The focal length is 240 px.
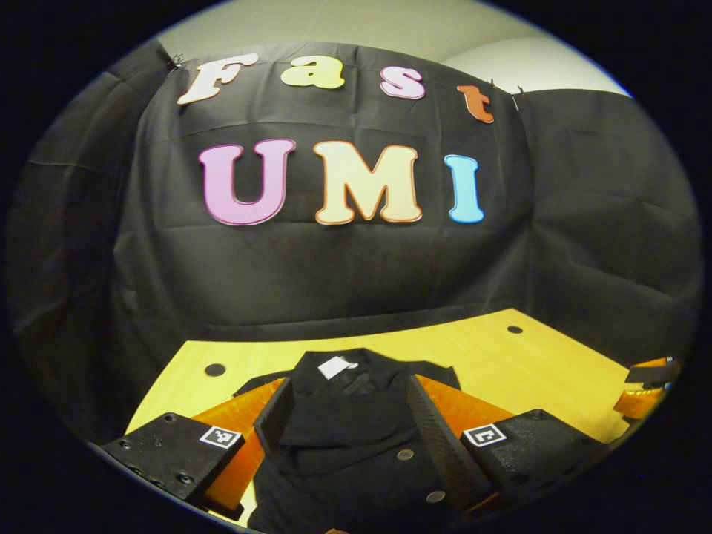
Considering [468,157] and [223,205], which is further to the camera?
[468,157]

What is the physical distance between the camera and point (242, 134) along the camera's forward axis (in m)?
0.570

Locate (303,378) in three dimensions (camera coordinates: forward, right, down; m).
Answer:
(0.389, -0.098, 0.239)

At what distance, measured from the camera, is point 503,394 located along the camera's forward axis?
310mm

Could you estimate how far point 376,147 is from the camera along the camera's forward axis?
0.666 meters

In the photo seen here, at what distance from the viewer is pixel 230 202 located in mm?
608

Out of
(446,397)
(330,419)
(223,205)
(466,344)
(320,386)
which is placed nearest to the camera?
(446,397)

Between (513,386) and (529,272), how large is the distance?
2.327ft

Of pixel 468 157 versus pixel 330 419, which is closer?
pixel 330 419

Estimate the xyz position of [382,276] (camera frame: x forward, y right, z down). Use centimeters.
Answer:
(74.4, 8.4, 3.3)

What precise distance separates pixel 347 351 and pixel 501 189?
88.7 cm

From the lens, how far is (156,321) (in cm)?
58.8

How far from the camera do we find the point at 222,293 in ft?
2.132

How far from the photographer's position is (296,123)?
1.967ft

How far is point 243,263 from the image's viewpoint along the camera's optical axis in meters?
0.649

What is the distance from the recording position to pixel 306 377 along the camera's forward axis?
39.5cm

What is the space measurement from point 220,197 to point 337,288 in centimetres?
49.0

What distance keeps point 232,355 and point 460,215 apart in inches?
33.40

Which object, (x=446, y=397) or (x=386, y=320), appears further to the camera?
(x=386, y=320)

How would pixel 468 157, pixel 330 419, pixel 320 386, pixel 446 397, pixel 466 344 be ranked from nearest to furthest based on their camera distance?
pixel 446 397 → pixel 330 419 → pixel 320 386 → pixel 466 344 → pixel 468 157

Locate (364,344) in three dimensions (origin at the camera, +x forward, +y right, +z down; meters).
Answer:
(0.557, 0.022, 0.219)

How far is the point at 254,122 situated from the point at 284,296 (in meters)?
0.657

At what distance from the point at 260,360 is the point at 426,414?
0.479 m
